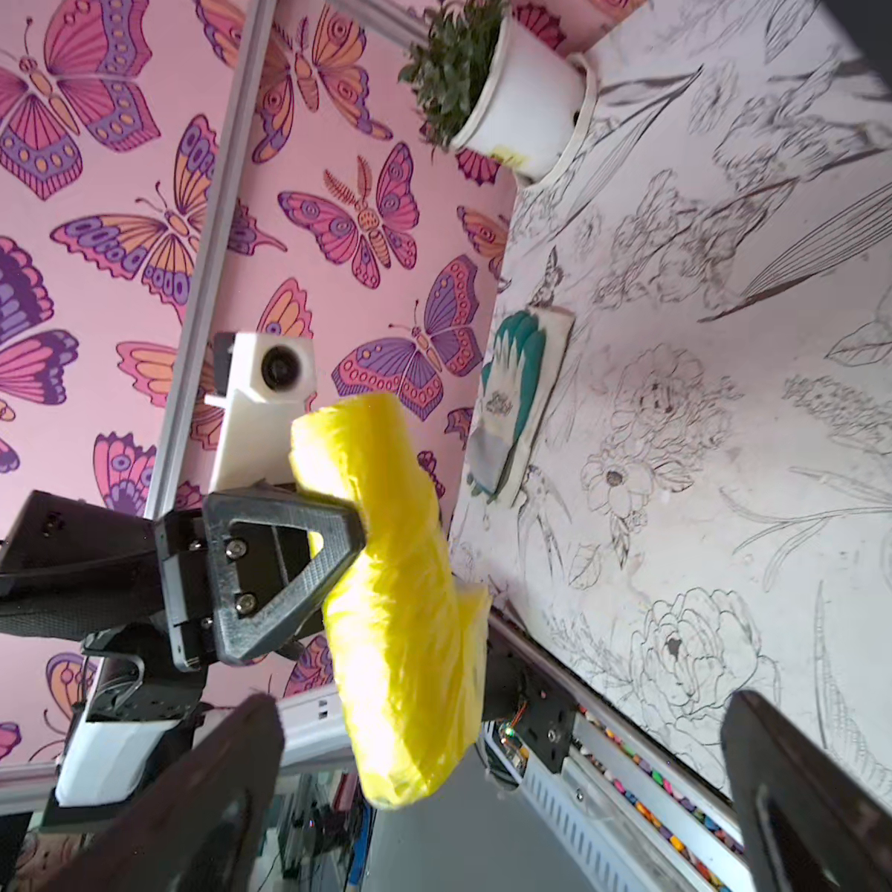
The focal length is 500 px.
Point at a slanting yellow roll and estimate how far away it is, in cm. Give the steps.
Location: (404, 621)
Edges: (324, 613), (456, 585)
Apparent span = √((456 - 324)² + (613 - 585)²) = 135 px
Real span ≈ 5.2 cm
Depth = focal length × real span / apparent span = 500 × 5.2 / 135 = 19.3 cm
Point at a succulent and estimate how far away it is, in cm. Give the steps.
Location: (449, 66)
Edges: (410, 49), (486, 80)
Apparent span = √((486 - 410)² + (80 - 49)²) = 82 px
Real span ≈ 9.7 cm
Depth = focal length × real span / apparent span = 500 × 9.7 / 82 = 59.1 cm
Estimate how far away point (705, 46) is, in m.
0.494
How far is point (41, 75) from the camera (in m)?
0.564
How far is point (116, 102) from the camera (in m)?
0.597
